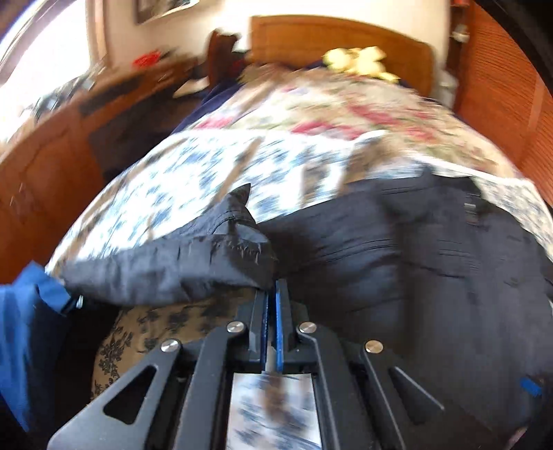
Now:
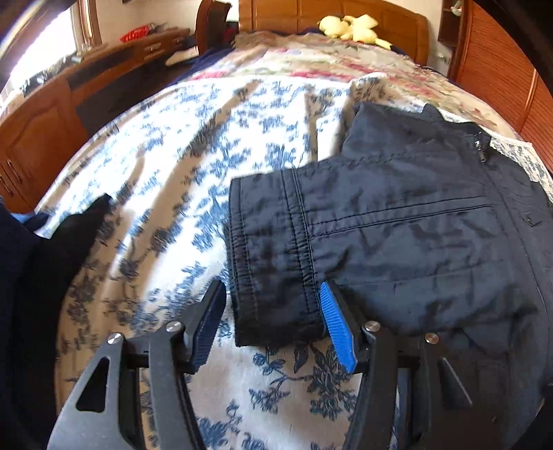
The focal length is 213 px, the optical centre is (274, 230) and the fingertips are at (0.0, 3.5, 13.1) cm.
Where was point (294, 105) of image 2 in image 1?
[291, 178]
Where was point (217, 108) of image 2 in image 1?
[220, 181]
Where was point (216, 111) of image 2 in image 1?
[219, 186]
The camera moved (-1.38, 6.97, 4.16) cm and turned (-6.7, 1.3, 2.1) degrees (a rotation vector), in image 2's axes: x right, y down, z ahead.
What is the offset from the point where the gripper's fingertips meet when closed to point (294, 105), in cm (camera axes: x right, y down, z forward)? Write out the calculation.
Same point in image 1: (291, 178)
Lens distortion: too large to triangulate
Depth by eye ~ 27.1 cm
Right of the camera ~ 2.8 cm
Down from the camera ~ -18.1 cm
Offset = (right, down, depth) - fingertips = (2.8, -18.1, 27.1) - (0.0, 3.5, 13.1) = (2.8, -21.6, 14.0) cm
Is that point where the fingertips would close? no
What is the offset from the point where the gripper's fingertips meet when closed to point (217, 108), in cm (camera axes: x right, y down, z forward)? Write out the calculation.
Same point in image 1: (220, 181)
Lens distortion: too large to triangulate
Depth by eye ~ 26.7 cm
Right of the camera ~ -8.4 cm
Down from the camera ~ -17.8 cm
Offset = (right, down, depth) - fingertips = (-8.4, -17.8, 26.7) - (0.0, 3.5, 13.1) = (-8.4, -21.3, 13.6) cm
Is that point where the fingertips would close? no
